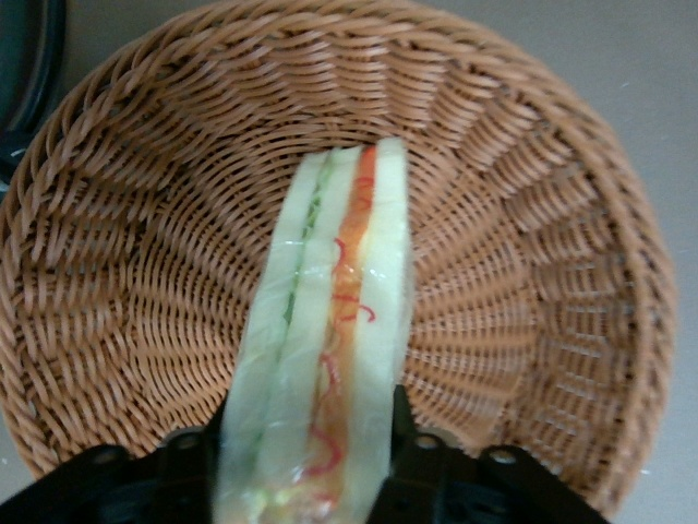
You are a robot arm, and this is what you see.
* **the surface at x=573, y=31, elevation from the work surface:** 0 cm
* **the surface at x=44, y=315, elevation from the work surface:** 4 cm
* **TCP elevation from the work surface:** 7 cm
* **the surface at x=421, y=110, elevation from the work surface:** 3 cm
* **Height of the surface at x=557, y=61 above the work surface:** 0 cm
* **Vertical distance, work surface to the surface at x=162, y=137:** 3 cm
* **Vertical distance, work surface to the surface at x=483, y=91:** 5 cm
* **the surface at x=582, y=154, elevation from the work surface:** 6 cm
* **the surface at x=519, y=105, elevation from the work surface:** 5 cm
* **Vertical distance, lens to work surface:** 22 cm
